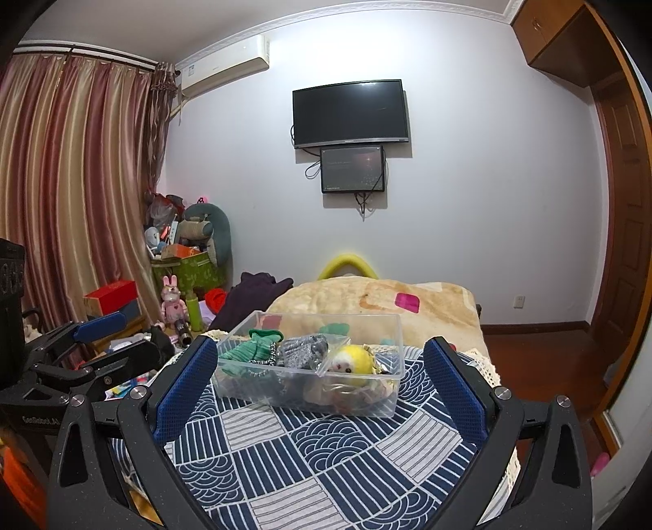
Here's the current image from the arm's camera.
Between the counter at 326,461 and the surface at 157,273, which is nearer the lens? the counter at 326,461
From this vantage point, how far off is the surface at 163,264? A rough figure will do. 1.5 metres
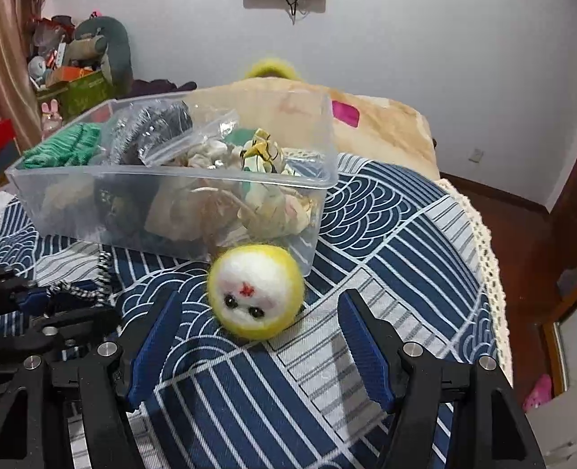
Between the blanket-covered bed at 377,124 and the surface at 265,271, which is nearer the lens? the surface at 265,271
From this vantage point, how far off is the surface at 447,74? A rough figure will do. 1.1 metres
